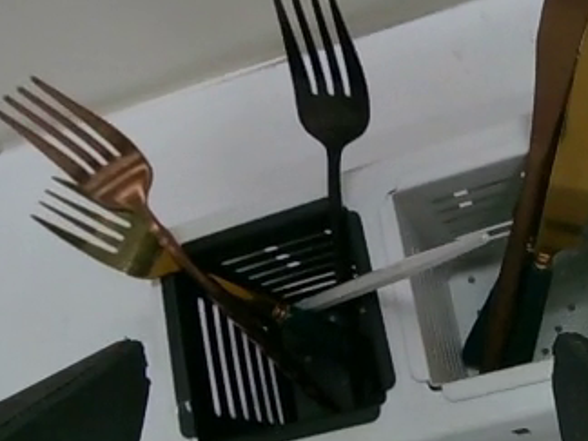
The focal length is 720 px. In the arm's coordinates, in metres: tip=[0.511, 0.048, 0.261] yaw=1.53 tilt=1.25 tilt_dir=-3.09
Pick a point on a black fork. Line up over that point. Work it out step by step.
Black fork: pixel (331, 100)
Where the gripper would land: (446, 419)
Error right in the picture ≈ -0.027 m
Error up in the picture ≈ 0.105 m
Picture right, in the arm's axes = (cos(yaw), sin(yaw)) = (cos(1.53), sin(1.53)) = (0.041, 0.999)
Picture up, in the arm's axes = (-sin(yaw), cos(yaw)) = (-0.999, 0.041)
Move = error right × picture right + error up × picture up = -0.027 × (0.041, 0.999) + 0.105 × (-0.999, 0.041) = (-0.106, -0.023) m
New position = tip + move = (0.511, 0.048) + (-0.106, -0.023) = (0.405, 0.025) m
Length of the move = √((-0.106)² + (-0.023)²) = 0.108 m
Lined up before moving (within 0.02 m)? 0.108 ≥ 0.02, so no
